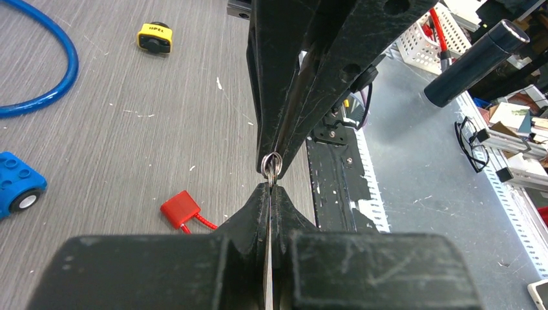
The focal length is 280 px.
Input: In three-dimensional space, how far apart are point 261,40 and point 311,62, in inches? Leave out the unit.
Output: 1.1
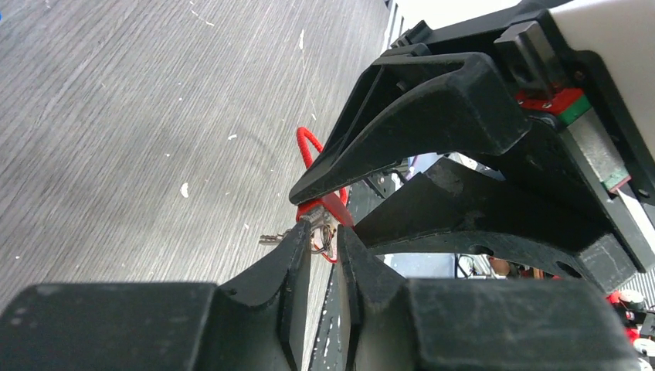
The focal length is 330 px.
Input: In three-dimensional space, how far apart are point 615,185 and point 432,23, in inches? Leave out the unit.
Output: 27.2
